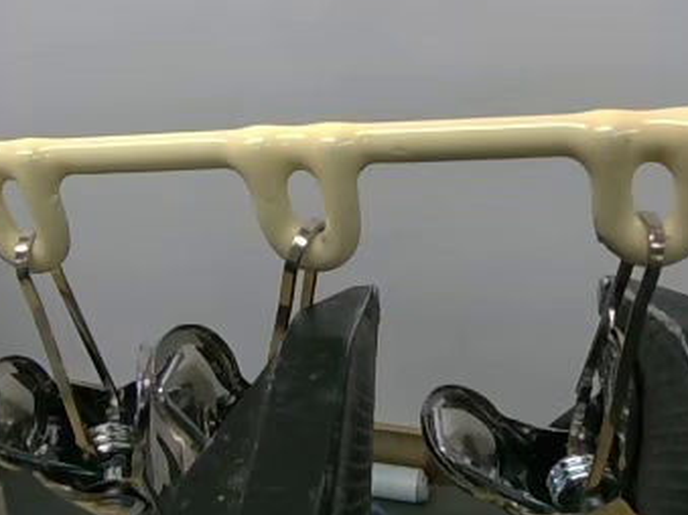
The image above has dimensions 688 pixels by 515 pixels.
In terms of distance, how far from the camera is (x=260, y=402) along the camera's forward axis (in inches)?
2.92

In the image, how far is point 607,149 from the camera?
0.276 ft

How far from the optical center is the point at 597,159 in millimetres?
87

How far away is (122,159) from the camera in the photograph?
110 millimetres

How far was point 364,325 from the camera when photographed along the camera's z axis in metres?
0.088

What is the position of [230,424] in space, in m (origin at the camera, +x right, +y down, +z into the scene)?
(-0.010, 0.015, 0.073)

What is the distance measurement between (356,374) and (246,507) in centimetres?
1.9

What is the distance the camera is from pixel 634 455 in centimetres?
8.4

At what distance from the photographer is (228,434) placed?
0.072 meters

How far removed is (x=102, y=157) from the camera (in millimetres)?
110

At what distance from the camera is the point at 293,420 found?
72 millimetres

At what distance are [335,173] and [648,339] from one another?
4.2 centimetres

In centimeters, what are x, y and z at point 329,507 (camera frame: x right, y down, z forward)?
(-0.1, 2.0, 6.5)

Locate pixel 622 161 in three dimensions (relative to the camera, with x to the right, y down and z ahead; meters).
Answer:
(0.029, -0.010, 0.081)
